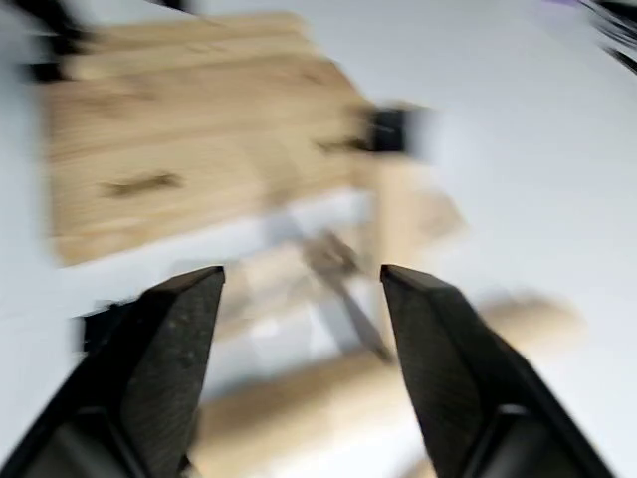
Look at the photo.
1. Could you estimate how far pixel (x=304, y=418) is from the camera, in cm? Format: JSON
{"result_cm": 12.5}
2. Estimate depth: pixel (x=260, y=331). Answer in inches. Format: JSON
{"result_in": 6.2}
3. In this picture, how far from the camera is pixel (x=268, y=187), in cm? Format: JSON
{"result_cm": 18.1}
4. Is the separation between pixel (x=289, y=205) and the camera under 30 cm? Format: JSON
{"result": true}
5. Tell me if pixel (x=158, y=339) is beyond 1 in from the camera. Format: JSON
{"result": true}
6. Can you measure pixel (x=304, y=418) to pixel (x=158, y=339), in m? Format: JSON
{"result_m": 0.085}
